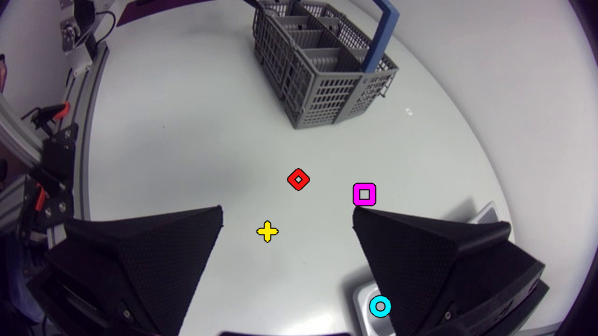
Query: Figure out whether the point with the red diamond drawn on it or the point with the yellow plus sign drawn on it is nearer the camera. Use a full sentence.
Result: Measured from the camera, the closer of the point with the yellow plus sign drawn on it and the point with the red diamond drawn on it is the point with the yellow plus sign drawn on it.
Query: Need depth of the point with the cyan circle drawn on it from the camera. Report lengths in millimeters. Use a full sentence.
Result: The point with the cyan circle drawn on it lies at roughly 215 millimetres from the camera.
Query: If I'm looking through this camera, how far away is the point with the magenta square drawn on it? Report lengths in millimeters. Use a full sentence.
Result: Measured from the camera, the point with the magenta square drawn on it is 292 millimetres away.
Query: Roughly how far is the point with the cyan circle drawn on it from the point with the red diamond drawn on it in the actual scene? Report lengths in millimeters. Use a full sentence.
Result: The segment joining the point with the cyan circle drawn on it and the point with the red diamond drawn on it has a length of 216 millimetres.
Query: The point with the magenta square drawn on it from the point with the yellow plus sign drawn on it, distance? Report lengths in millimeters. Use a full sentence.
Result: The Euclidean distance from the point with the magenta square drawn on it to the point with the yellow plus sign drawn on it measures 147 millimetres.
